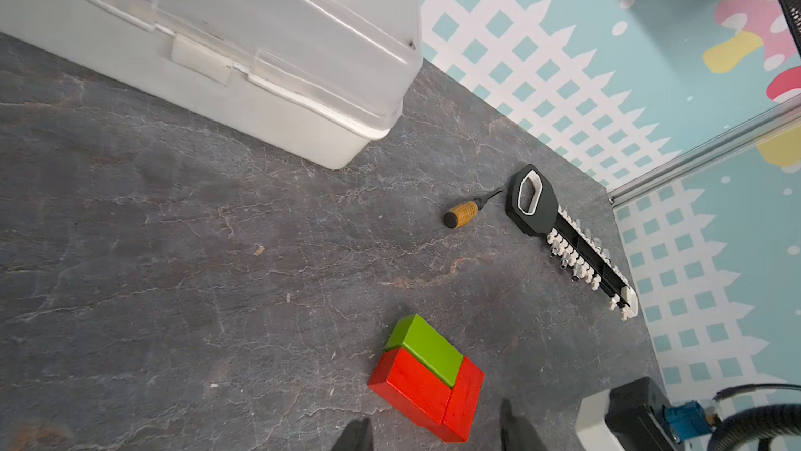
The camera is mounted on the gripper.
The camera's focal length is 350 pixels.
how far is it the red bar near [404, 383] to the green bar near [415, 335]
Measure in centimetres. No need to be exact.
4 cm
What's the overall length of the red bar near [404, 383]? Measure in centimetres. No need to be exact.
6 cm
